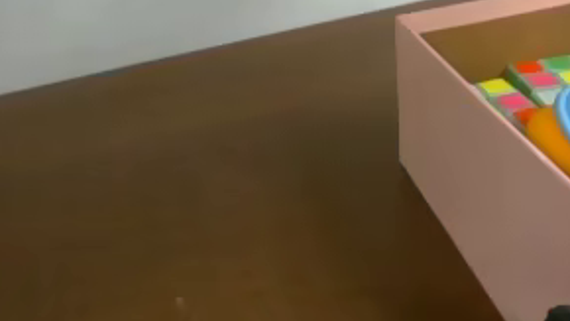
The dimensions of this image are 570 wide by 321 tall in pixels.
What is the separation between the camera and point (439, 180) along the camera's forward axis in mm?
368

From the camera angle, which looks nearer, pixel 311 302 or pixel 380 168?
pixel 311 302

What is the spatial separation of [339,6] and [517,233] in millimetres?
404

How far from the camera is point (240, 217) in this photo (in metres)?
0.404

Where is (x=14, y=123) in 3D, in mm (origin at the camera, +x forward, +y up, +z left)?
(542, 33, 237)

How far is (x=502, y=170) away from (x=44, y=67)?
0.457 metres

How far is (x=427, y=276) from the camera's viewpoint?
0.347 meters

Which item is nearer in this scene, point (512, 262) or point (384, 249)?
point (512, 262)

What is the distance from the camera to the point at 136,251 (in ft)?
1.271

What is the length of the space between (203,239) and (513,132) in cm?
19.8

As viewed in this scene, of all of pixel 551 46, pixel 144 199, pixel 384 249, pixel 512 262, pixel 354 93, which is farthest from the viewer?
pixel 354 93

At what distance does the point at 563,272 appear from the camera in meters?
0.254

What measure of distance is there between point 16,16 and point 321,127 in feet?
0.993

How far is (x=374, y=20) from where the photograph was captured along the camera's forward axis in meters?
0.633

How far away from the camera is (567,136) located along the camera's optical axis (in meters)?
0.296

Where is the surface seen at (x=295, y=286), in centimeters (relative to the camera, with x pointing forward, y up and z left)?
(35.1, -6.7, -0.5)

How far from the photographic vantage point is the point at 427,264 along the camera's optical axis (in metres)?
0.354

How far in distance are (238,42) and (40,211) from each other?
27.9cm

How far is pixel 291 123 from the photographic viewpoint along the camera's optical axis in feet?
1.607

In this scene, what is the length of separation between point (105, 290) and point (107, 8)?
31.2cm

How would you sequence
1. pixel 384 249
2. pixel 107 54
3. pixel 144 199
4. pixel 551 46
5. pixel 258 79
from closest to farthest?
pixel 384 249
pixel 551 46
pixel 144 199
pixel 258 79
pixel 107 54

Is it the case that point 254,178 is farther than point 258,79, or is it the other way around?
point 258,79

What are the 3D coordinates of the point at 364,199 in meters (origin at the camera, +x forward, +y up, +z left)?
(0.406, -0.024, -0.049)
